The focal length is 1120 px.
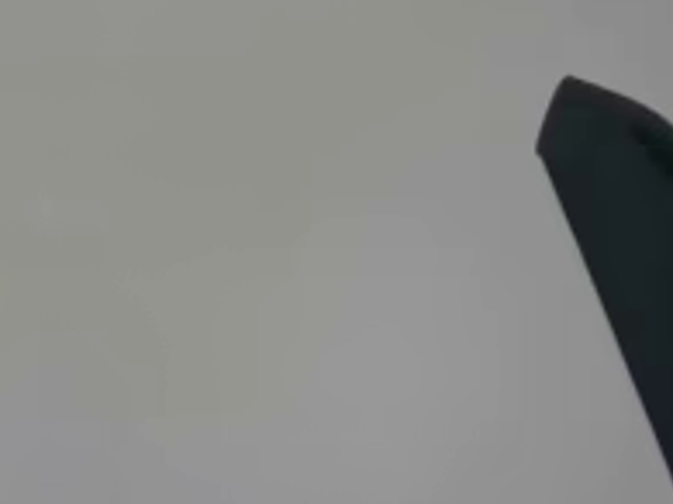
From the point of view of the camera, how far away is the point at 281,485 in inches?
10.36

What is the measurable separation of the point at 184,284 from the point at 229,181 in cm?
4.2

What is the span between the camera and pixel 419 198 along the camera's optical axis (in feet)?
1.10

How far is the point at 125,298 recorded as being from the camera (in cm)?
28.8

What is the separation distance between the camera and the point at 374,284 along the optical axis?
309 millimetres

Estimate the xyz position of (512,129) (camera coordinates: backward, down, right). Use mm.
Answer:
(-363, -38, 50)

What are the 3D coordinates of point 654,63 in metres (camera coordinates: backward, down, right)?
(-0.398, -0.062, 0.099)

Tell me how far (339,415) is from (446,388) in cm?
2.9

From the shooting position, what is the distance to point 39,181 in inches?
12.18

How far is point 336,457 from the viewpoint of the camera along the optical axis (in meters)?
0.27

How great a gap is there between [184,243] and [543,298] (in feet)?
0.31

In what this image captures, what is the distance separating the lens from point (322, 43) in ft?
1.23

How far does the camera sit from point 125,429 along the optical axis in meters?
0.26

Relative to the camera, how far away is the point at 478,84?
375mm

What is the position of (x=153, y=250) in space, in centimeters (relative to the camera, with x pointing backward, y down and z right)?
(-30.1, 0.0, -4.9)

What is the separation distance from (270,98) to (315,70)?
0.071ft

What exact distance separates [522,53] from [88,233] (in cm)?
16.6
